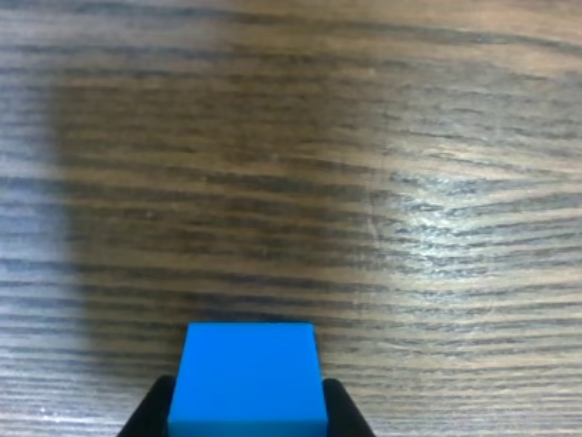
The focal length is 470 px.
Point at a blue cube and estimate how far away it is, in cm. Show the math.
Location: (247, 412)
Opposite edges: (169, 418), (325, 418)
Apparent size = 325 - 169 = 156 px
Real size: about 2.5 cm
Depth = focal length * real size / apparent size = 470 * 2.5 / 156 = 7.5 cm
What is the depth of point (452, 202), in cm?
8.4
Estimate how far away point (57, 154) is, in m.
0.081
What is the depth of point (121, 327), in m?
0.097
